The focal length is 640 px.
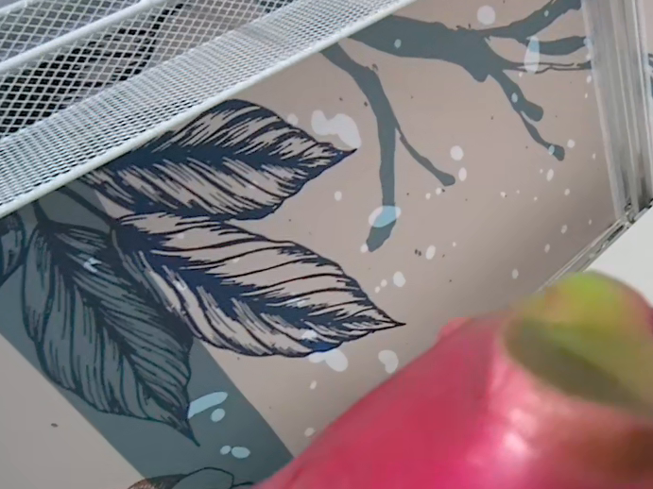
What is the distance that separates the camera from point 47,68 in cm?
40.5

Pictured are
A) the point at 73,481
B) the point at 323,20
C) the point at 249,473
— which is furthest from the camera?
the point at 249,473

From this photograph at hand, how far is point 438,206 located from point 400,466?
53.6 centimetres

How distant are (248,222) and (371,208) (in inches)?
3.99

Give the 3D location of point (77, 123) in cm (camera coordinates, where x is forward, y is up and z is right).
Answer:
(38.9, 5.6, -11.6)

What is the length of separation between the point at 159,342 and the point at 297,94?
193mm

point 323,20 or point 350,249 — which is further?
point 350,249

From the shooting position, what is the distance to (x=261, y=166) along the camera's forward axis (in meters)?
0.511

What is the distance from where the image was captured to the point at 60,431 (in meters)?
0.503

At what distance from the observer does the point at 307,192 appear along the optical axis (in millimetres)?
532

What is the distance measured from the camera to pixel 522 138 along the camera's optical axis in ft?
2.006

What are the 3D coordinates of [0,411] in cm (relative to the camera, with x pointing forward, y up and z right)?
(48.3, -10.0, -18.9)

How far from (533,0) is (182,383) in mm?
422

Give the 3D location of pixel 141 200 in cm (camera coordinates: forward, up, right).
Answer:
(48.5, 2.5, -11.0)

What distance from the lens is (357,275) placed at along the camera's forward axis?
1.879 feet

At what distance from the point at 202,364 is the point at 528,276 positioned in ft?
1.099

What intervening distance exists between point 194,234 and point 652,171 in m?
0.485

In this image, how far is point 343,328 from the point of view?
581 mm

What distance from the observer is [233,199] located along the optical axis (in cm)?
50.9

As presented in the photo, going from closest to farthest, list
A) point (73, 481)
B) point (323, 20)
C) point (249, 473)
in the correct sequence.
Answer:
point (323, 20), point (73, 481), point (249, 473)

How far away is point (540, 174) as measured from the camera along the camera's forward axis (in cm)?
63.4

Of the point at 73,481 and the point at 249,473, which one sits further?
the point at 249,473
